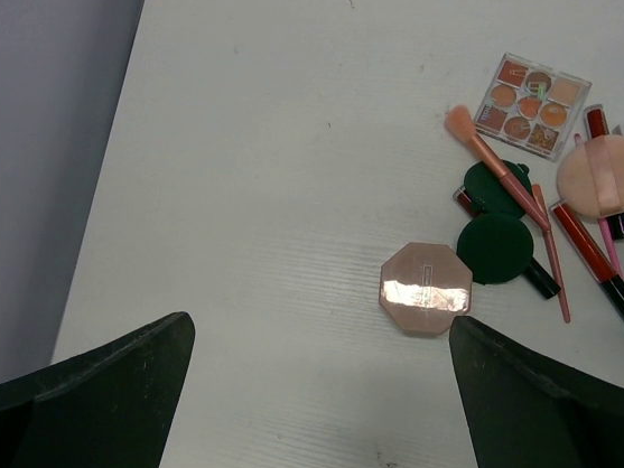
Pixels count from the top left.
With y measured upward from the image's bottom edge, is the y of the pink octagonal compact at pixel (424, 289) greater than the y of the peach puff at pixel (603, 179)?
no
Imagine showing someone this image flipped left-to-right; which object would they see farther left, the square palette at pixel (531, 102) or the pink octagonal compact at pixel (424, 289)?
the square palette
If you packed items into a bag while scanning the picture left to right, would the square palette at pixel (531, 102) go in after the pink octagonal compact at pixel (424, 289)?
yes
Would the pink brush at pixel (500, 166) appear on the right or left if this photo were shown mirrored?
left
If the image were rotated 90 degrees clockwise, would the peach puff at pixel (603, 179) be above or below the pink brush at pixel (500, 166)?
below
